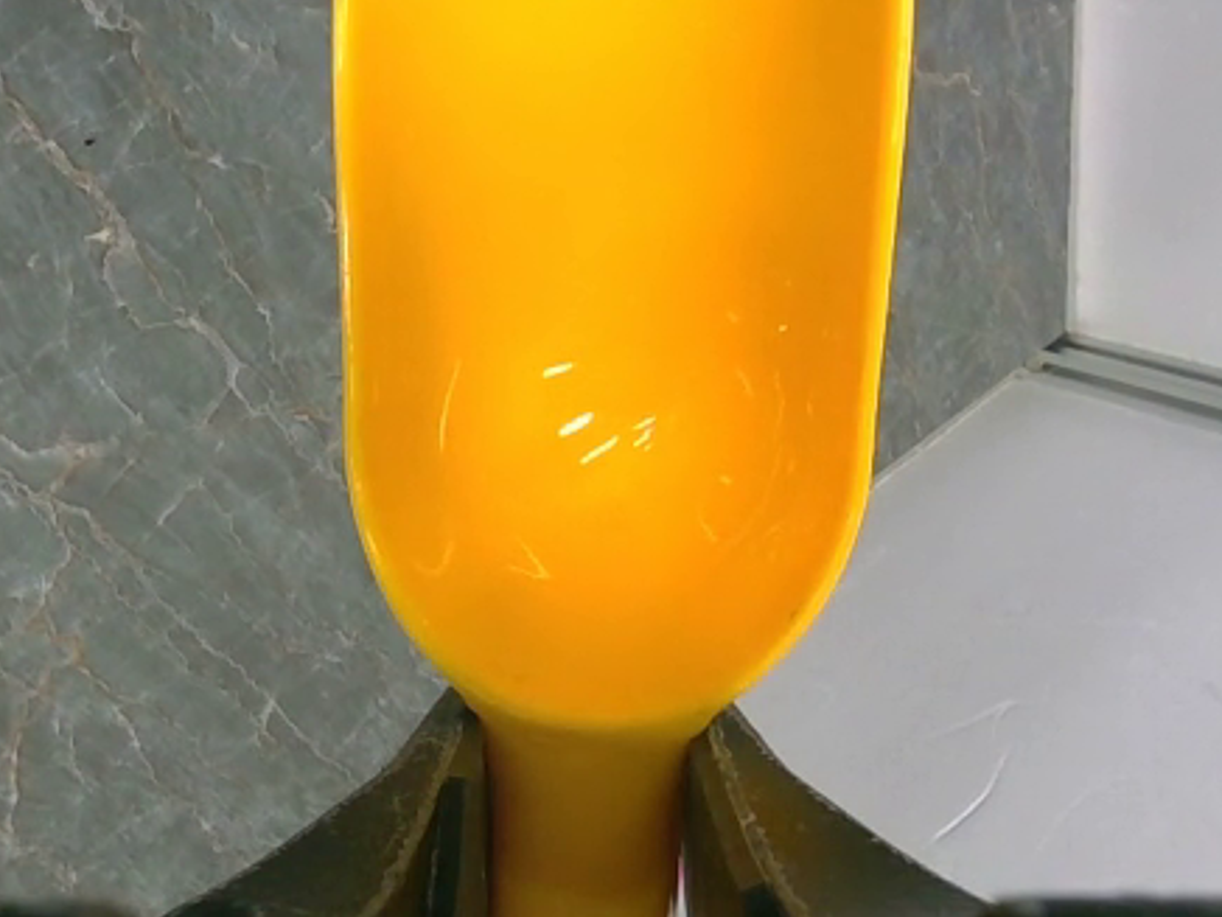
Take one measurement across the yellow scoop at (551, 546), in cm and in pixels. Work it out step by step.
True size ≈ 5.3 cm
Edges: (365, 546), (853, 546)
Size in pixels = 853 − 365 = 488 px
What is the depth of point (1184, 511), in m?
0.65
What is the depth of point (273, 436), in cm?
41.5
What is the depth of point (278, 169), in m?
0.38
